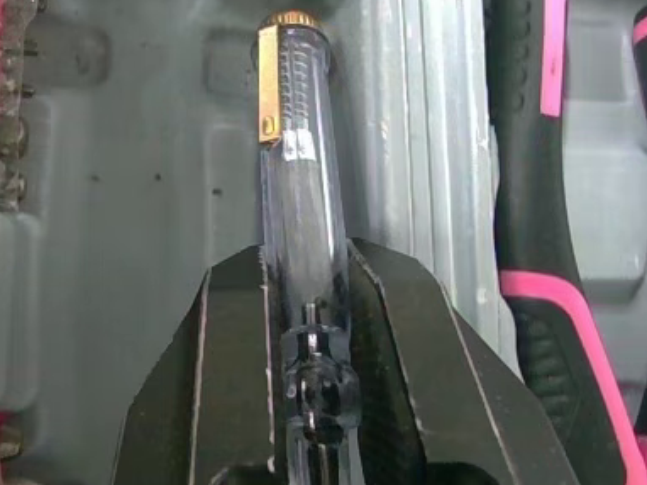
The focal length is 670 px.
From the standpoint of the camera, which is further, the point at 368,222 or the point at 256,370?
the point at 368,222

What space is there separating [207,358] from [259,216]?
0.138 ft

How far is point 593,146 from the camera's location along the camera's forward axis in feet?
0.428

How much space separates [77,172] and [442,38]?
0.065 meters

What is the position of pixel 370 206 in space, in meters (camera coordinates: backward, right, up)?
(-0.108, 0.007, 0.006)

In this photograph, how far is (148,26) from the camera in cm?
11.2

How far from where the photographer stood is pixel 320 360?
0.082 meters

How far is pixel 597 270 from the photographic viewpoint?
0.127m

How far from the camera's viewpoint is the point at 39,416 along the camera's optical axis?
97 mm

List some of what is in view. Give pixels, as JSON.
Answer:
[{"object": "thin clear gold-capped screwdriver", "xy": [295, 141]}]

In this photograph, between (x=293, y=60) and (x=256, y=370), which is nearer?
(x=256, y=370)

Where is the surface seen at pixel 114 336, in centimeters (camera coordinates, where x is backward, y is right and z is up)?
(-10.2, -3.3, -1.5)

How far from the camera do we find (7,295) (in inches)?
3.62

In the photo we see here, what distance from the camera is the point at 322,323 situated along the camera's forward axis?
8.9cm

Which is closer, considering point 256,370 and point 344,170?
point 256,370

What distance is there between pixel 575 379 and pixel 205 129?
0.235 ft

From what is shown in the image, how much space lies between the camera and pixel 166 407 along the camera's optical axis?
0.064 meters
